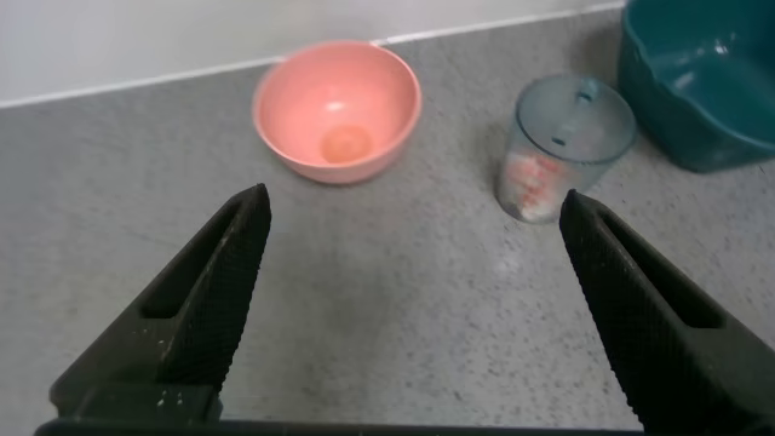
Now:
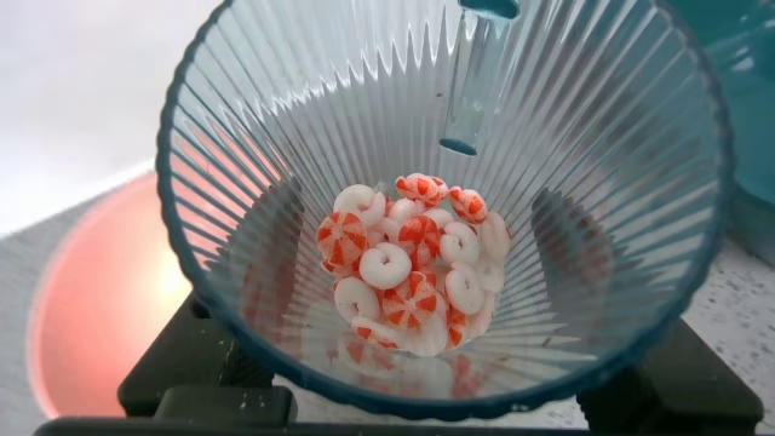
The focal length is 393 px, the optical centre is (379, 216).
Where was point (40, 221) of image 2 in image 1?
[196, 76]
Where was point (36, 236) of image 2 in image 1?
[192, 86]
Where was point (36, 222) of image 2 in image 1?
[193, 77]
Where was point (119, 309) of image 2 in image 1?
[288, 121]
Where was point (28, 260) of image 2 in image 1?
[185, 99]
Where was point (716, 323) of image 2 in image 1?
[649, 192]
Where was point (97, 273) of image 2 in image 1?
[284, 93]
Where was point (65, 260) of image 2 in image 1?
[273, 76]
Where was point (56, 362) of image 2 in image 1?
[265, 128]
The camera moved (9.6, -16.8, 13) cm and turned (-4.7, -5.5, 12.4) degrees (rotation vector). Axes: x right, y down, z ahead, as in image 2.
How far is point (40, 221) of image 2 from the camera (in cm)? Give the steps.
In image 1: (196, 76)
Lens distortion: small
Without the rotation = (196, 76) rotated by (4.7, 5.5, -12.4) degrees = (207, 84)
Parallax in x = 207 - 40 = 167 px
Pixels from centre = 207 - 379 = -172 px
Depth = (focal length · move right - pixels from centre · move ahead) / parallax = (393 · 9.6 - (-172) · 13) / 167 = (3772.8 - (-2236)) / 167 = 6008.8 / 167 = 36.0 cm
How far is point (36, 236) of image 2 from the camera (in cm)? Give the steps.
In image 1: (192, 86)
Lens distortion: small
Without the rotation = (192, 86) rotated by (4.7, 5.5, -12.4) degrees = (206, 95)
Parallax in x = 206 - 36 = 170 px
Pixels from centre = 206 - 379 = -173 px
Depth = (focal length · move right - pixels from centre · move ahead) / parallax = (393 · 9.6 - (-173) · 13) / 170 = (3772.8 - (-2249)) / 170 = 6021.8 / 170 = 35.4 cm
